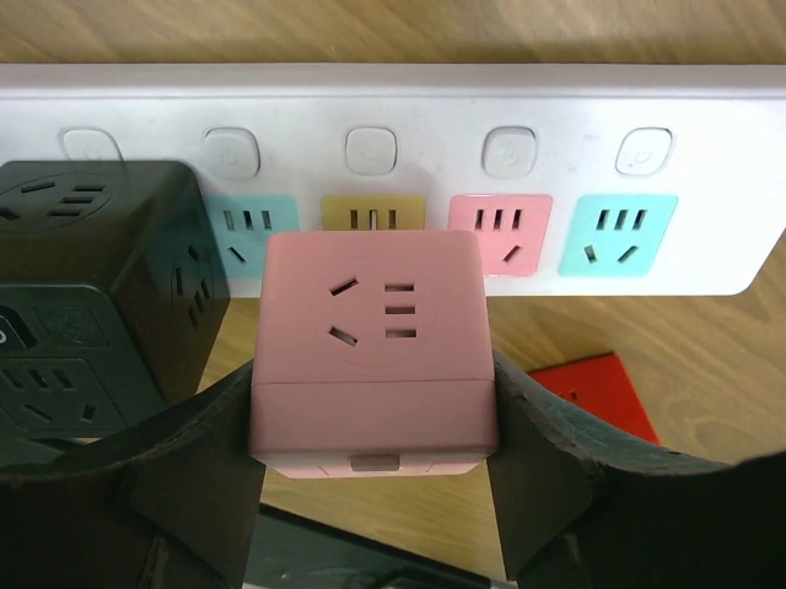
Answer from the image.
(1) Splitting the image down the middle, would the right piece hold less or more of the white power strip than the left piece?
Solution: more
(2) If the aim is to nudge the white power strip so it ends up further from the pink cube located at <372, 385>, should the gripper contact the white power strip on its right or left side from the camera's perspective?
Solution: left
